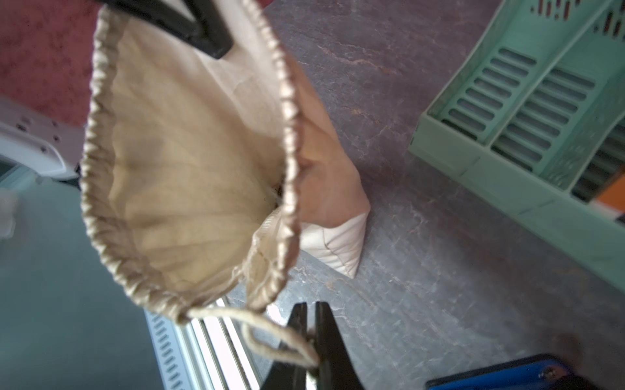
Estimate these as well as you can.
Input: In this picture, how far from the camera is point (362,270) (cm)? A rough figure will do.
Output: 32 cm
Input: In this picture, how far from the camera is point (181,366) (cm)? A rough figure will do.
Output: 33 cm
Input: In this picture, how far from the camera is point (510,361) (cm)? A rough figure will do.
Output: 26 cm
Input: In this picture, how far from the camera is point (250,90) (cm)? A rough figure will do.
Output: 14 cm
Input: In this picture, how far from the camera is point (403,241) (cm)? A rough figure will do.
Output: 32 cm
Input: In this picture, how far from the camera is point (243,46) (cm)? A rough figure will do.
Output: 12 cm
